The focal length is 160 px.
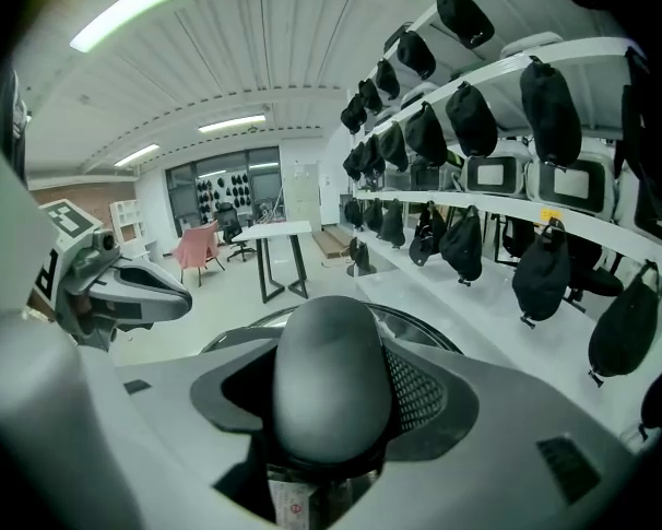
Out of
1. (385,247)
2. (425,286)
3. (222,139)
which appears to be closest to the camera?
(425,286)

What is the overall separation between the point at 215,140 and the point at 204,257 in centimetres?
339.1

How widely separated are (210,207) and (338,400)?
5.426m

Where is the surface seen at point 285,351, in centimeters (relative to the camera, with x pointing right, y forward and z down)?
(-2.9, 9.6, 5.5)

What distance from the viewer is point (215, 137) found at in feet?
9.622

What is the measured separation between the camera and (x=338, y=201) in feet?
13.645

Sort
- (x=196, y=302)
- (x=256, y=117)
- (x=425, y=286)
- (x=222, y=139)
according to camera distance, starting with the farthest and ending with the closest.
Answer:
(x=222, y=139), (x=256, y=117), (x=196, y=302), (x=425, y=286)

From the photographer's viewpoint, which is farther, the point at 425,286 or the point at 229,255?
the point at 229,255

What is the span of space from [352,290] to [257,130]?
4.371 metres

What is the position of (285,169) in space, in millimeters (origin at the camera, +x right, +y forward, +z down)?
(-1124, 3659, -2358)

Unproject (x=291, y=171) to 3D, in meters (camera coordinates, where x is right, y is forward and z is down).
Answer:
(-0.983, 3.664, -2.318)

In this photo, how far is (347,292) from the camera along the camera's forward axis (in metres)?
1.801

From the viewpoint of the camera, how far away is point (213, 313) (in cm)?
156.1

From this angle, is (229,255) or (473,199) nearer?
(473,199)

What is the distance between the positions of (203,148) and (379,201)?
4965mm

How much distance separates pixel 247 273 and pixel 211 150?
3.707 meters

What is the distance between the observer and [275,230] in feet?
5.010

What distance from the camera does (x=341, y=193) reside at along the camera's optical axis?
4130mm

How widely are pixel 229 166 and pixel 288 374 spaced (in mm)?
5275

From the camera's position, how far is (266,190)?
408.9 centimetres

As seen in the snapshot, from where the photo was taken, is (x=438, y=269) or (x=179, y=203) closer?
(x=438, y=269)

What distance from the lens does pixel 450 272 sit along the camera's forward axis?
28.30 inches

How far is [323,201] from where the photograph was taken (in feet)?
13.343
